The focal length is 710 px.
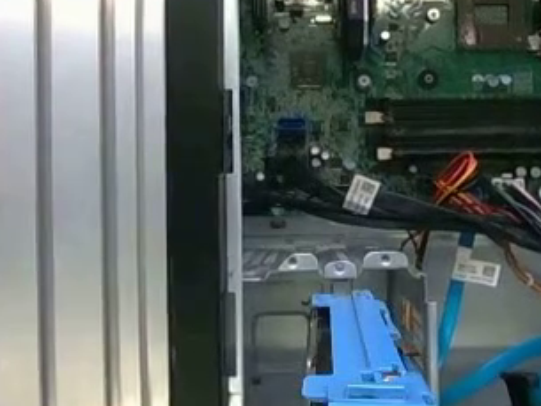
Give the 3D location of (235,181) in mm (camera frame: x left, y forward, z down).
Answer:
(13, 268, -8)

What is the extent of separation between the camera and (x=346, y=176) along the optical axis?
0.414 metres

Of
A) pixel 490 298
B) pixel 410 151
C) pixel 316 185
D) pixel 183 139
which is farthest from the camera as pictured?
pixel 490 298

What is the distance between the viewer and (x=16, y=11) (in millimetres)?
444

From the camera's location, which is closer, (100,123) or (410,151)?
(410,151)

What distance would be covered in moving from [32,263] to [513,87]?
0.312 metres

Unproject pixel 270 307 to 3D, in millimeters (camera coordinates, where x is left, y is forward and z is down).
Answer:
(-1, 434, 64)

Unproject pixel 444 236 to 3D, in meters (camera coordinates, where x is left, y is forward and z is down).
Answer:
(-0.106, 0.423, 0.020)

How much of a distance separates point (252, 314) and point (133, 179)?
0.111 meters

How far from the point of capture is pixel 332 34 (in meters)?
0.416

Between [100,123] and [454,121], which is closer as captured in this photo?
[454,121]

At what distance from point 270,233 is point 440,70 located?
14.2 cm

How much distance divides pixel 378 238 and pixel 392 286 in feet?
0.453

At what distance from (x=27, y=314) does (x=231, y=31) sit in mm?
262

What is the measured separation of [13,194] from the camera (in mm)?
446

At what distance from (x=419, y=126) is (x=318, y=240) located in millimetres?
91

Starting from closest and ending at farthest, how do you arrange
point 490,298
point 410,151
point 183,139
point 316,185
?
point 183,139, point 316,185, point 410,151, point 490,298

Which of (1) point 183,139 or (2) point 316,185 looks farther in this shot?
(2) point 316,185

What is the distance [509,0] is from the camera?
408 millimetres

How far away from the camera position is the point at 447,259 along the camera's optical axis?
420mm

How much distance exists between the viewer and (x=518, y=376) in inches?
9.70

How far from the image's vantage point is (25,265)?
0.447 metres

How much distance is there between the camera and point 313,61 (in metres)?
0.417
